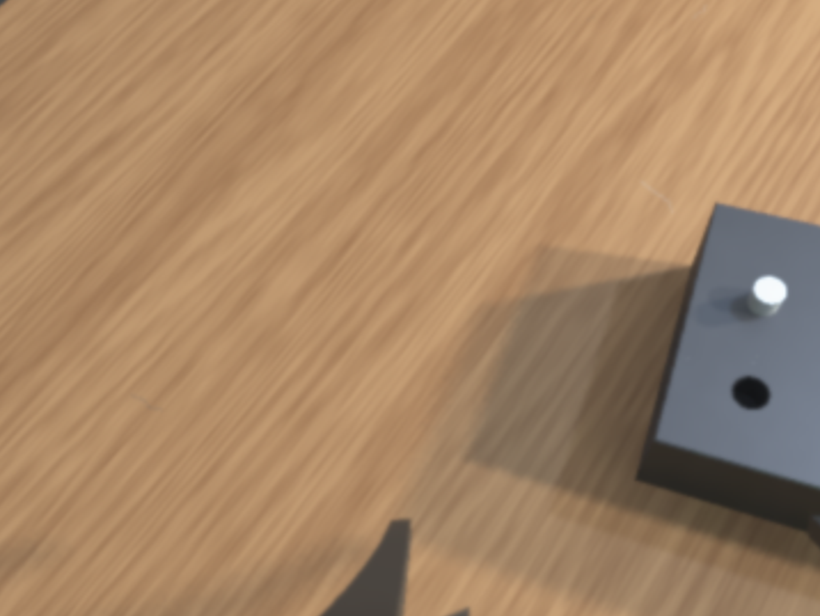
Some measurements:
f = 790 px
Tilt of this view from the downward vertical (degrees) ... 30
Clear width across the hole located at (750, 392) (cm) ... 1.0
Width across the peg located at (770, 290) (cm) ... 0.8
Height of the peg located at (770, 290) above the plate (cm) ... 0.7
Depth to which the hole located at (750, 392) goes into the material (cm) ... 1.1
